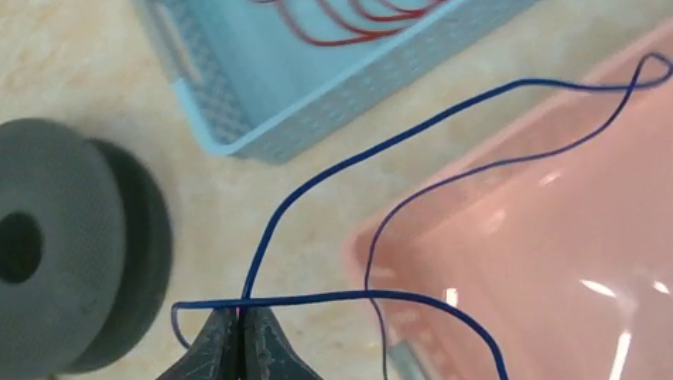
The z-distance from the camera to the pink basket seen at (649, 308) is 36.8 cm.
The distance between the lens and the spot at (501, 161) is 35.7 cm.
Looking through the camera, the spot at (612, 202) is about 38.4 cm away.
